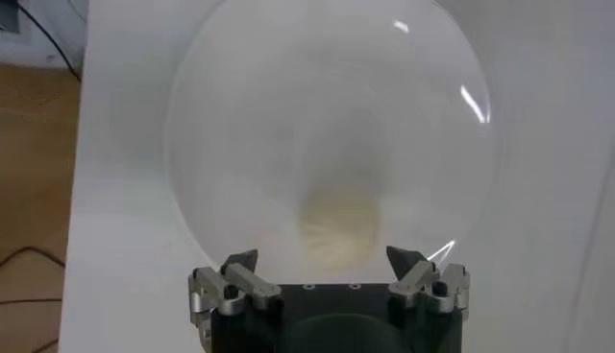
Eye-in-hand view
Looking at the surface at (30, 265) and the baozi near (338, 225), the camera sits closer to the baozi near (338, 225).
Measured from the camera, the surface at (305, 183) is 307 mm away.
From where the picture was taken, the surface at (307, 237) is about 316 mm away.
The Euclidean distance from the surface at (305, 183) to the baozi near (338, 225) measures 56 mm.
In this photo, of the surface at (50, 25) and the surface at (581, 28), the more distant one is the surface at (50, 25).
